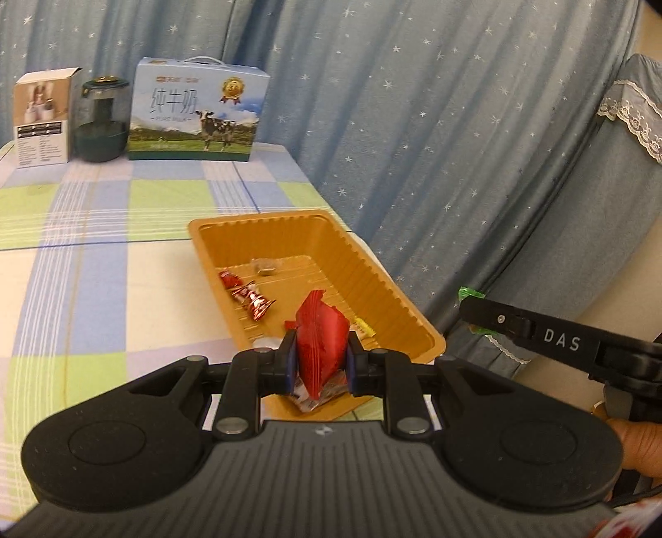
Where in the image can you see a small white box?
[44, 118]

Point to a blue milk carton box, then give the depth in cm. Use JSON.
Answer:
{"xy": [196, 112], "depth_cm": 53.0}

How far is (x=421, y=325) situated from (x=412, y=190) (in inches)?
32.98

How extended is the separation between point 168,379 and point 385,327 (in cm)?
32.9

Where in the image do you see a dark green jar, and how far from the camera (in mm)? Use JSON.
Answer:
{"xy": [101, 120], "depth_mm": 445}

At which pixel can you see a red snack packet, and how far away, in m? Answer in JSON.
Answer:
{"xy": [321, 339], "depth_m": 0.123}

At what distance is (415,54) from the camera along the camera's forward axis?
2.278ft

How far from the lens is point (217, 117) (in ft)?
1.833

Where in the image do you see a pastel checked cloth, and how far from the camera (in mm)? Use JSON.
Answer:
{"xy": [103, 256], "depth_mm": 336}

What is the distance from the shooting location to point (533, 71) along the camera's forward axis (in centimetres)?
71.0

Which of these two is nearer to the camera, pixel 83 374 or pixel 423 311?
pixel 83 374

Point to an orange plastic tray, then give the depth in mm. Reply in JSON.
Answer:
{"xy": [385, 285], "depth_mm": 383}

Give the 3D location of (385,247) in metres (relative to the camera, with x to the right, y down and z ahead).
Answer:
(0.259, -0.061, 1.270)

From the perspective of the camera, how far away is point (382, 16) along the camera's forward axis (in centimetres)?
62.1

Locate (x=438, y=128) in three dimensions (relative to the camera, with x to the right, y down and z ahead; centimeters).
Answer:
(38.5, -44.5, 91.2)

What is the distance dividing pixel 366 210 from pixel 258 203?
58.2 cm

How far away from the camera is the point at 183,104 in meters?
0.505

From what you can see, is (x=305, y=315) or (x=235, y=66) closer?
(x=305, y=315)

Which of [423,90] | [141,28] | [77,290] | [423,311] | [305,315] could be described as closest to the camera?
[305,315]

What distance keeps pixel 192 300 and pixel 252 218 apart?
0.131 m

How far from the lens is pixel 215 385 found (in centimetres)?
8.9

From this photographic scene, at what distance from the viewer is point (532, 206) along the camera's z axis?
40.57 inches

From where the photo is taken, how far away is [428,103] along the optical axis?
843mm
